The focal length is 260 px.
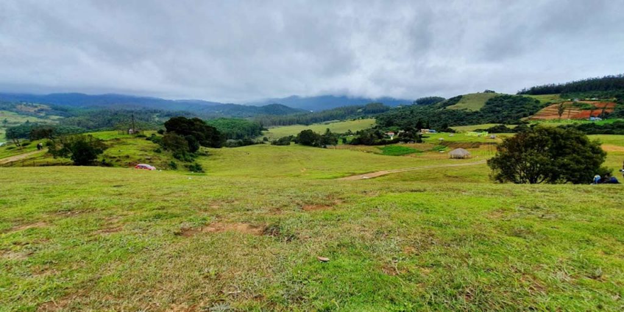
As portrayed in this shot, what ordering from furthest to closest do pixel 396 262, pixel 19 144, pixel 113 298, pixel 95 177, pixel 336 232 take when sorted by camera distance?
pixel 19 144, pixel 95 177, pixel 336 232, pixel 396 262, pixel 113 298

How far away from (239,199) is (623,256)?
1021 centimetres

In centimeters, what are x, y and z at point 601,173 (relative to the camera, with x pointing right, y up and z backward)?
(2403, -144, -2128)

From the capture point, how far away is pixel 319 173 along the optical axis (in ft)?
128

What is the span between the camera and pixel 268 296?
384 centimetres

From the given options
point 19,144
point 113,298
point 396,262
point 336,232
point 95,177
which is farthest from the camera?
point 19,144

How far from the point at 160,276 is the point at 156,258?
77 centimetres

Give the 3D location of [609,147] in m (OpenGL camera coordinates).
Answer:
(57.66, 1.59, -49.72)

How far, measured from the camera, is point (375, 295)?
383cm

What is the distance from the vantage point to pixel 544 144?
22.4 metres

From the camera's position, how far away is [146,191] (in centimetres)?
1168

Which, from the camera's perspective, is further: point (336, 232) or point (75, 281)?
point (336, 232)

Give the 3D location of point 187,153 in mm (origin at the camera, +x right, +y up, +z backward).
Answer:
(-27751, 614, -57438)

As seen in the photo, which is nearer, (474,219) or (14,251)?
(14,251)

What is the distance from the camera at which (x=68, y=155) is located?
37.4 m

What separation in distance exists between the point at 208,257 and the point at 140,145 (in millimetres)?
59043

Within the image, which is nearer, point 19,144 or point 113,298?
point 113,298

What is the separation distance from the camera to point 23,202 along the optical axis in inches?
351

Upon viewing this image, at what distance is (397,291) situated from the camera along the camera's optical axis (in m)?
3.89

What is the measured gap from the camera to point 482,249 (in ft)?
17.0

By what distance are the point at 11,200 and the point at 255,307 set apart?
36.3ft

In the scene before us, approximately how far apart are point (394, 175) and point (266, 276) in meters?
34.3

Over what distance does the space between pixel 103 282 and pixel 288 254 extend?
10.0 ft
